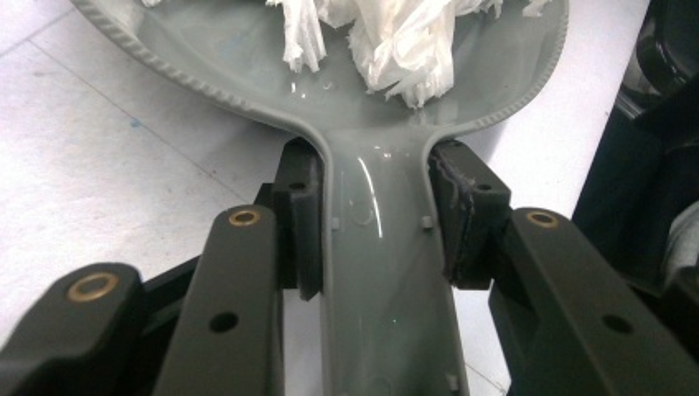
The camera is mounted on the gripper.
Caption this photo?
Gripper holding a grey scoop

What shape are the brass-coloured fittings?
Round rings

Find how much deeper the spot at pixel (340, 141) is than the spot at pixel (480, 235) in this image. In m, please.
Depth difference is 0.020 m.

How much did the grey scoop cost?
Can't tell from the photo

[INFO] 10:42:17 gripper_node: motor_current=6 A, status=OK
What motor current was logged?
The logged motor current was 6 A.

